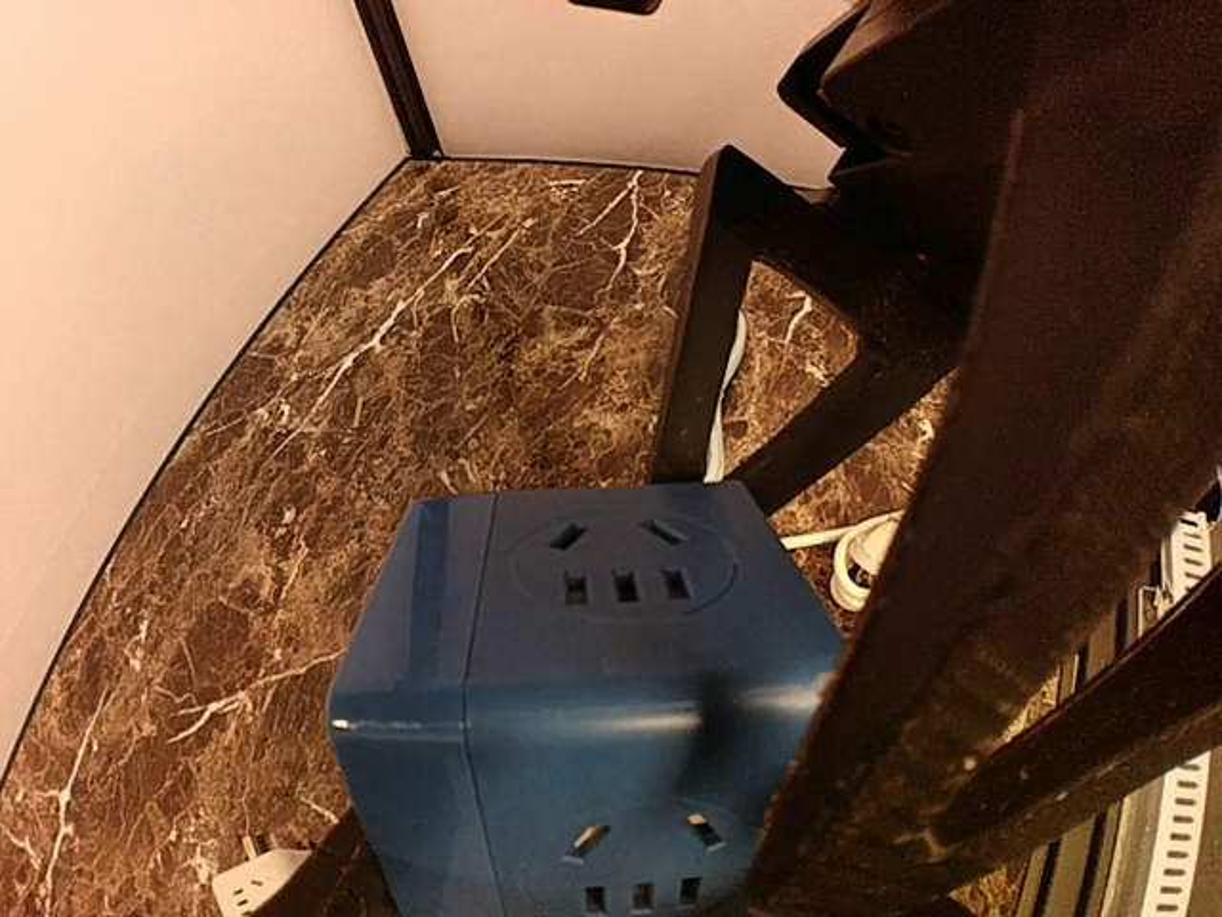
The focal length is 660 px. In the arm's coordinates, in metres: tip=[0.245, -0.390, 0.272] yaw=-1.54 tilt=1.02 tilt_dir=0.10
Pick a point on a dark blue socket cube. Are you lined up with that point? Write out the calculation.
Dark blue socket cube: at (575, 696)
Where the gripper would land if lowered straight down: (610, 808)
Error right in the picture ≈ 0.001 m
Error up in the picture ≈ 0.009 m
Picture right, in the arm's axes = (cos(yaw), sin(yaw)) = (cos(-1.54), sin(-1.54)) = (0.031, -1.000)
Picture up, in the arm's axes = (-sin(yaw), cos(yaw)) = (1.000, 0.031)
Move = error right × picture right + error up × picture up = 0.001 × (0.031, -1.000) + 0.009 × (1.000, 0.031) = (0.009, -0.001) m
New position = tip + move = (0.245, -0.390) + (0.009, -0.001) = (0.254, -0.391) m
Length of the move = √(0.009² + (-0.001)²) = 0.009 m
Lined up (within 0.02 m)? 0.009 < 0.02, so yes
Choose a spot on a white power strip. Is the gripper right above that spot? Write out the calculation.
White power strip: at (243, 887)
Where the gripper would land if lowered straight down: (610, 808)
Error right in the picture ≈ -0.220 m
Error up in the picture ≈ -0.043 m
Picture right, in the arm's axes = (cos(yaw), sin(yaw)) = (cos(-1.54), sin(-1.54)) = (0.031, -1.000)
Picture up, in the arm's axes = (-sin(yaw), cos(yaw)) = (1.000, 0.031)
Move = error right × picture right + error up × picture up = -0.220 × (0.031, -1.000) + (-0.043) × (1.000, 0.031) = (-0.050, 0.219) m
New position = tip + move = (0.245, -0.390) + (-0.050, 0.219) = (0.195, -0.171) m
Length of the move = √((-0.050)² + 0.219²) = 0.225 m
Lined up (within 0.02 m)? 0.225 ≥ 0.02, so no
